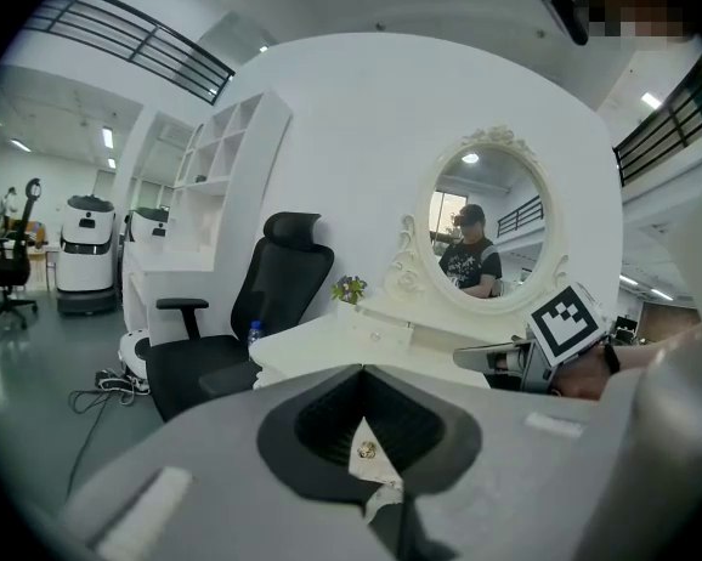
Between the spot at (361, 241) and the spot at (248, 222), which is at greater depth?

The spot at (248, 222).

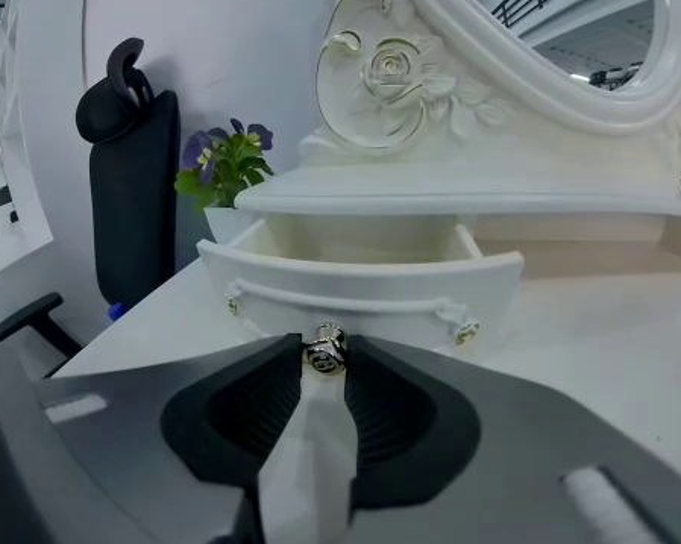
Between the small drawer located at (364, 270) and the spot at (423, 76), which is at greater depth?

The spot at (423, 76).

